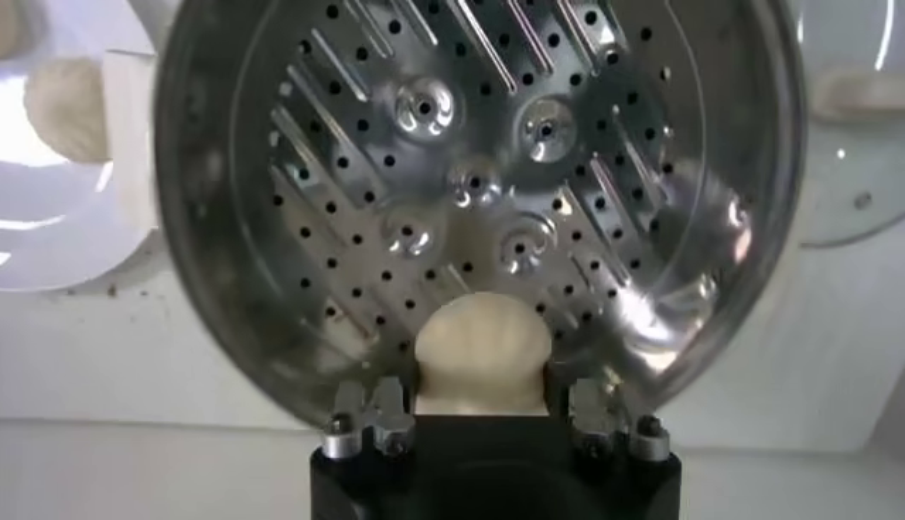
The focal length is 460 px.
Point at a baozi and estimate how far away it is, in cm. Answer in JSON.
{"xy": [480, 353], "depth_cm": 22.5}
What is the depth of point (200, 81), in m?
0.209
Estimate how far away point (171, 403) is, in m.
0.484
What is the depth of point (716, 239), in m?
0.264
